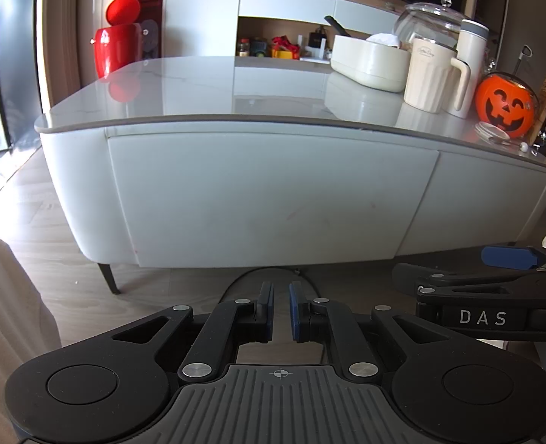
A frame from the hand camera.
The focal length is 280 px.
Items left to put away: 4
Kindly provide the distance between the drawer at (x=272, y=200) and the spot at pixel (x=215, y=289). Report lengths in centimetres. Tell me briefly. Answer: Straight line: 27.2 cm.
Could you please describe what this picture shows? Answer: A black gripper is in front of a white counter with a glossy top, which holds a red container, a white pot, pale pitcher-like containers and an orange pumpkin with a black face.
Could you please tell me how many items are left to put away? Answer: 4 items
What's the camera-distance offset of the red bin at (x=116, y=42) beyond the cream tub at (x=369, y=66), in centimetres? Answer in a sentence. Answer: The red bin at (x=116, y=42) is farther by 47.2 cm.
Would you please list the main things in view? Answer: Black gripper, glossy counter, red container, white pot, pale containers, orange pumpkin, wood floor
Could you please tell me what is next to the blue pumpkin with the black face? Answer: The pumpkin is orange, not blue; pale containers are beside it.
